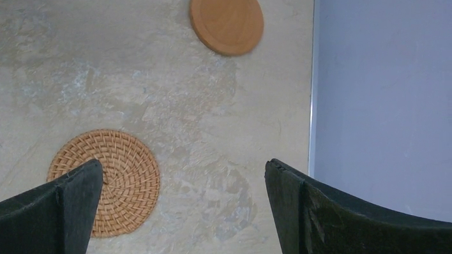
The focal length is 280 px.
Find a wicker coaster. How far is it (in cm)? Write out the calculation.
Position in the image: (129, 194)
Opposite edges: (76, 137), (143, 221)
Apparent size = sqrt((143 - 76)^2 + (221 - 137)^2) = 107 px
Real size ≈ 9.8 cm
Distance from the camera = focal length * real size / apparent size = 280 * 9.8 / 107 = 25.6 cm
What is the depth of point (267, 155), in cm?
31.6
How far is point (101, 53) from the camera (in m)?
0.264
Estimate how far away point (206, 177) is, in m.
0.288
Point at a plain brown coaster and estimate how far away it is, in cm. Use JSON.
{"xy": [227, 19], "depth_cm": 30.7}
